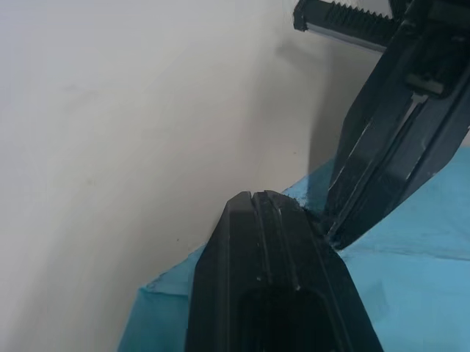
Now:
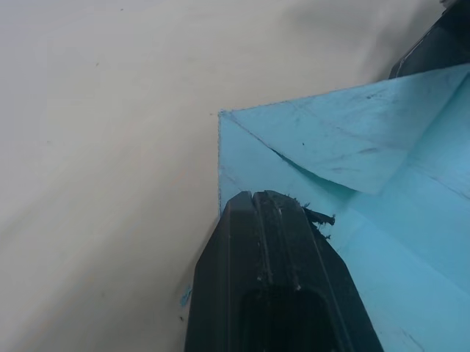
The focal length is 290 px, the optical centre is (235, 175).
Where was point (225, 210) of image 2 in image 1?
on the gripper
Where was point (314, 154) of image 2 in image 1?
hidden
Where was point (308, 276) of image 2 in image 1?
on the gripper
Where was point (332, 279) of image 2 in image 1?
on the gripper
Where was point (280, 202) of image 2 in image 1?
on the gripper
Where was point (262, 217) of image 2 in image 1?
on the gripper
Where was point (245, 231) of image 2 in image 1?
on the gripper
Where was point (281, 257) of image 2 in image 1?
on the gripper
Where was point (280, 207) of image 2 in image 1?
on the gripper
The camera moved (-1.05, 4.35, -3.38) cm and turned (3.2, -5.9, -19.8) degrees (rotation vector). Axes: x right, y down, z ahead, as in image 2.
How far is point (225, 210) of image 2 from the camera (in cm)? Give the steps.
Same point in image 1: it moves with the camera, so can't triangulate
Estimated depth ≈ 7.9 cm
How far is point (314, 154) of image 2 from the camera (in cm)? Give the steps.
Same point in image 1: hidden, so can't triangulate
Estimated depth ≈ 10.4 cm
